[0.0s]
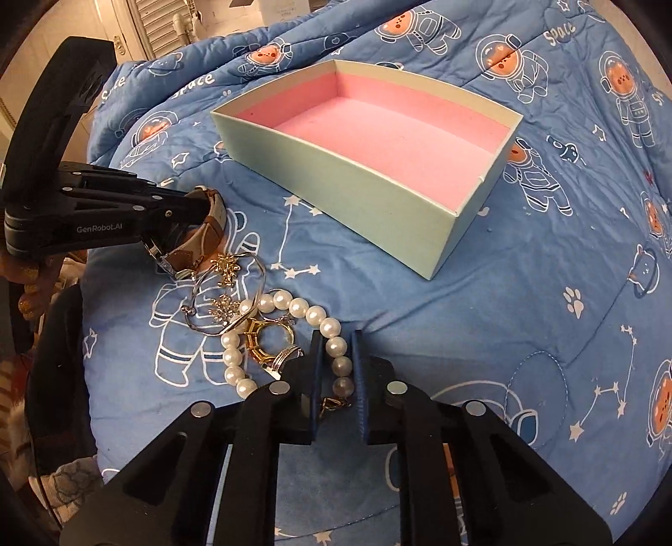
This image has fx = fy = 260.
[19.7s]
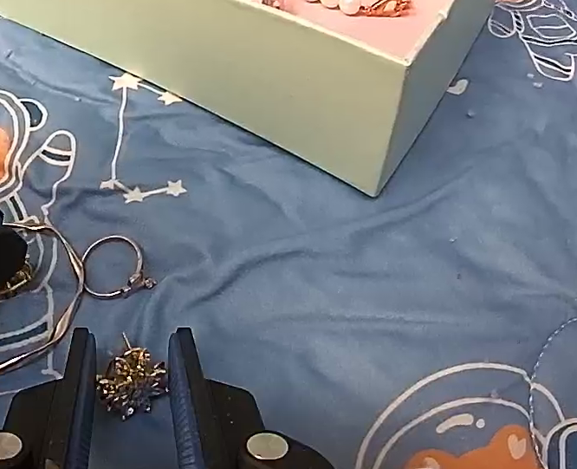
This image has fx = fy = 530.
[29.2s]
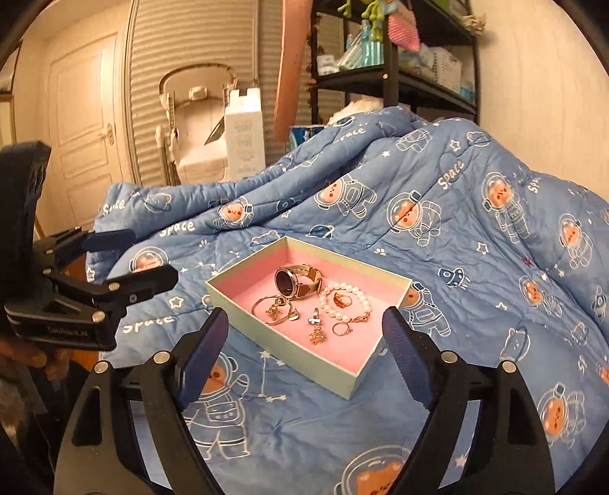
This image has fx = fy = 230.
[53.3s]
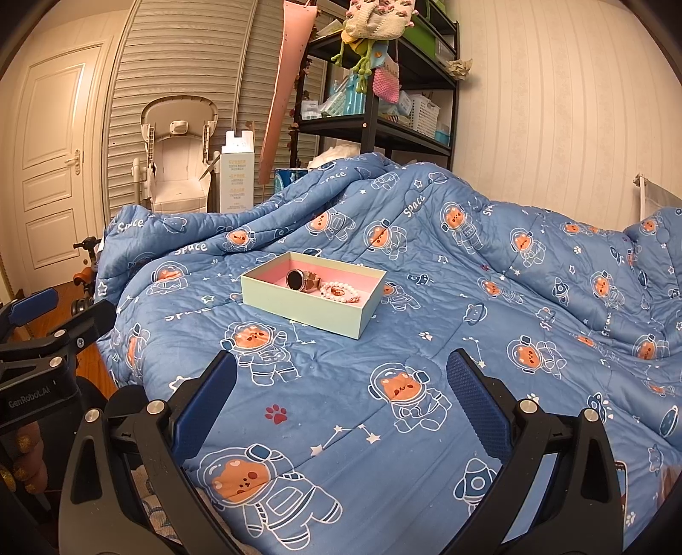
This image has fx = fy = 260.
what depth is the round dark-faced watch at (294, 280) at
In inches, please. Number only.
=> 17.9
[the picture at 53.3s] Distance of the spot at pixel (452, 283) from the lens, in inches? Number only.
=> 21.1
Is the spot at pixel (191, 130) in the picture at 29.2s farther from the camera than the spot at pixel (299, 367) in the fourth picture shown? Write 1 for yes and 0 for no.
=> 1
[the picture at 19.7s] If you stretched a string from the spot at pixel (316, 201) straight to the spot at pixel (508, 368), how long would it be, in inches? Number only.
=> 2.9
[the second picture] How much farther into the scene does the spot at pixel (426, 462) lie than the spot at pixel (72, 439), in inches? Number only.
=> 1.8
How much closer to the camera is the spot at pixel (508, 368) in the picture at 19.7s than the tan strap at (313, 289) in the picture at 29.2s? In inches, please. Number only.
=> 6.5
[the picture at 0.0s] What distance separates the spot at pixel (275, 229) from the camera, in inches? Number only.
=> 6.0
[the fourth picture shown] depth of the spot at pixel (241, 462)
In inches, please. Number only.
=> 6.4
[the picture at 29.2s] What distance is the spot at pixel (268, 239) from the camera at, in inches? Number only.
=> 16.7
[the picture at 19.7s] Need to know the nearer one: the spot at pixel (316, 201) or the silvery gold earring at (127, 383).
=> silvery gold earring at (127, 383)
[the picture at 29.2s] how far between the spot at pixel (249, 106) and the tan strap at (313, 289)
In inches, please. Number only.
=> 22.5
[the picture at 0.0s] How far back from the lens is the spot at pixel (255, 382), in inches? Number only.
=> 4.2
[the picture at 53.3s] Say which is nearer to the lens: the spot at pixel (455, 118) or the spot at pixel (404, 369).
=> spot at pixel (404, 369)
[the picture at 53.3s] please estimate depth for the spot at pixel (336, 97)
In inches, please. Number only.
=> 38.5
